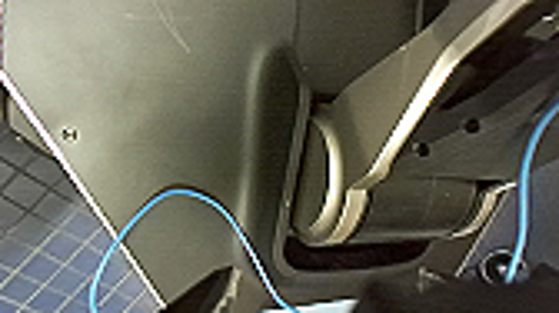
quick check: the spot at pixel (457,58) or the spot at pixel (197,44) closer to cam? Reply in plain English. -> That would be the spot at pixel (457,58).
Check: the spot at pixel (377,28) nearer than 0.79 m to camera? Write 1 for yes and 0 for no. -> 1
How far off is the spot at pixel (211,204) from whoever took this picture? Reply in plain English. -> 0.277 m or so.
